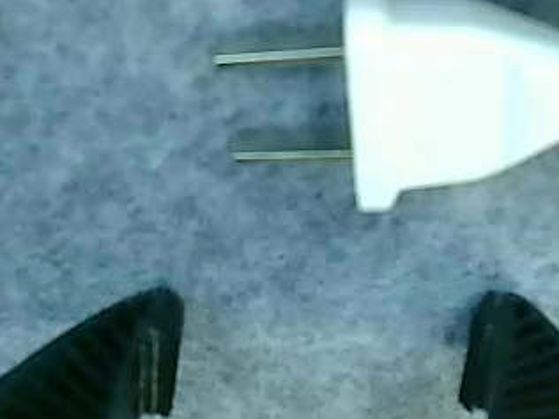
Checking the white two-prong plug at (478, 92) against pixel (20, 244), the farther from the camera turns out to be pixel (20, 244).
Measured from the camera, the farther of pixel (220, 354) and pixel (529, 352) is pixel (220, 354).
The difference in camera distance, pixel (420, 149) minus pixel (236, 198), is -2 cm.
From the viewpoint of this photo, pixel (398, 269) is 13 cm away.
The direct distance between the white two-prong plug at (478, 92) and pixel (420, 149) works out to 1 cm.
